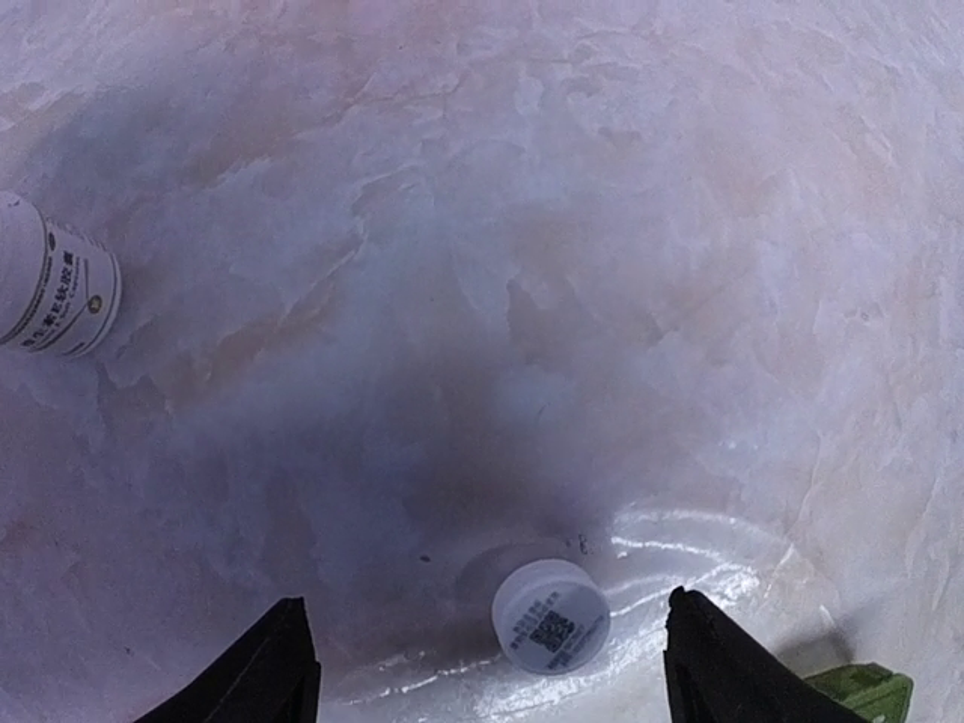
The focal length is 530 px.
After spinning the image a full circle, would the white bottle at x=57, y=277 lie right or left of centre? Left.
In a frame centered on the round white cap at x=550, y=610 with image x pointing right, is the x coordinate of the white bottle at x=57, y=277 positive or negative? Negative.
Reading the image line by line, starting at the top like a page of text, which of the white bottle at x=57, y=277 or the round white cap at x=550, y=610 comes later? The round white cap.
